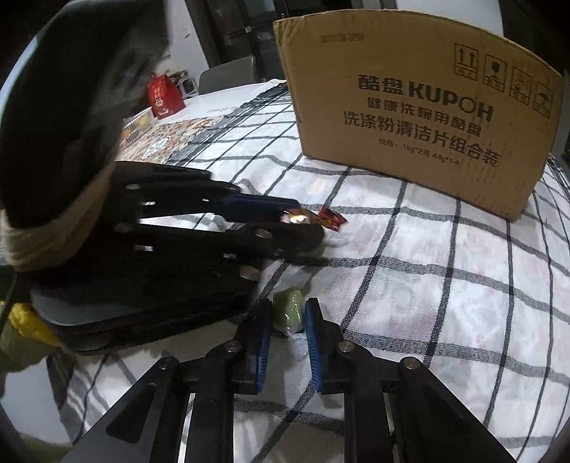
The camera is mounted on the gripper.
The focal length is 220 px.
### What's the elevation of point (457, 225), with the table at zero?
0.000 m

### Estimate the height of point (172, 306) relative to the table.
0.079 m

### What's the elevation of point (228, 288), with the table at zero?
0.066 m

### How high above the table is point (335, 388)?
0.043 m

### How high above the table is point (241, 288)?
0.063 m

